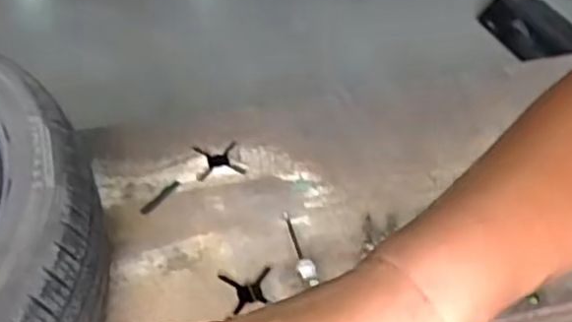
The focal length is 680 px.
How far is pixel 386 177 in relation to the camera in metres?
1.121

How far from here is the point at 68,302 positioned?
2.508 ft

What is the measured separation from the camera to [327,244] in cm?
103.1

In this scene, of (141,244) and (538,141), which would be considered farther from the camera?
(141,244)

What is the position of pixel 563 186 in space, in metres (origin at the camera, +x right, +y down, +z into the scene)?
(0.120, 0.011, 0.296)

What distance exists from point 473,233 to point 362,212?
792 millimetres

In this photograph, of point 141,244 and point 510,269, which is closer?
point 510,269

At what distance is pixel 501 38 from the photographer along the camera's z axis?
7.022 ft

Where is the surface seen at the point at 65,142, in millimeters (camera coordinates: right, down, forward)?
(-279, -23, 863)

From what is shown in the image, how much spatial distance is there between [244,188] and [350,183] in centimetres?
17.4

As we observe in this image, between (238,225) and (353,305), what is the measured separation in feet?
2.612

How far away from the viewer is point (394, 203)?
1079 millimetres

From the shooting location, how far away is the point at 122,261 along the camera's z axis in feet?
3.338

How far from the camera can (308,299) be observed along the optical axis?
275 mm

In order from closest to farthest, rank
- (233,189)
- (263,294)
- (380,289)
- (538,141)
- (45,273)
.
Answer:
(380,289)
(538,141)
(45,273)
(263,294)
(233,189)

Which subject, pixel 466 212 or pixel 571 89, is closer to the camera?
pixel 466 212

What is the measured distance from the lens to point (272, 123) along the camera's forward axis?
3.996ft

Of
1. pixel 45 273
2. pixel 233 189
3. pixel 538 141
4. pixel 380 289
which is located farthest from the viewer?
pixel 233 189

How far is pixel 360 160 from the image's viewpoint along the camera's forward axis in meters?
1.151

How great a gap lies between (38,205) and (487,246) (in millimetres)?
621

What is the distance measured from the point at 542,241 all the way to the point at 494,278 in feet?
0.103

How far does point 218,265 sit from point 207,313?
3.09 inches

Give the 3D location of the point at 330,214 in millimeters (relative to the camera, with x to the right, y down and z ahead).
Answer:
(70, 84, 1073)
